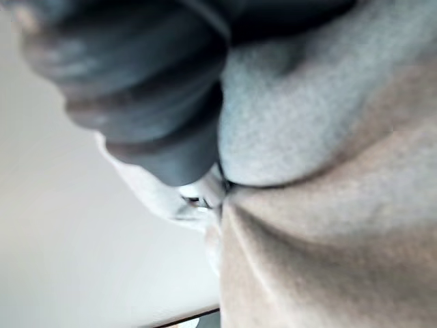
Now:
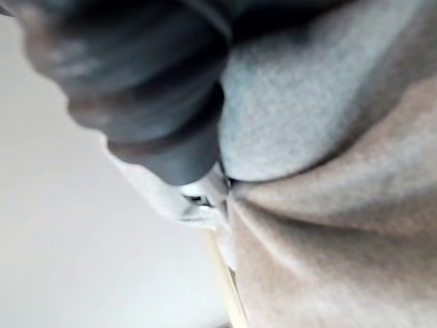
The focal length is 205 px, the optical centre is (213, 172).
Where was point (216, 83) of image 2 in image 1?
on the gripper
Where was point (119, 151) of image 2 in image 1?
on the gripper
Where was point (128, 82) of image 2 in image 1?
on the gripper
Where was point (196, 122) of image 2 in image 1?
on the gripper
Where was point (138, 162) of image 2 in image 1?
on the gripper
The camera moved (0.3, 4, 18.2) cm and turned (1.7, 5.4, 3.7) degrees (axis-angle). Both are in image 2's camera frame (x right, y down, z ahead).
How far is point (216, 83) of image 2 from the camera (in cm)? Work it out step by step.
Match in image 1: it moves with the camera, so can't triangulate
Depth by eye ≈ 6.5 cm
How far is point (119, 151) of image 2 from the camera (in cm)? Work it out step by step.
Match in image 1: it moves with the camera, so can't triangulate
Depth by eye ≈ 6.8 cm
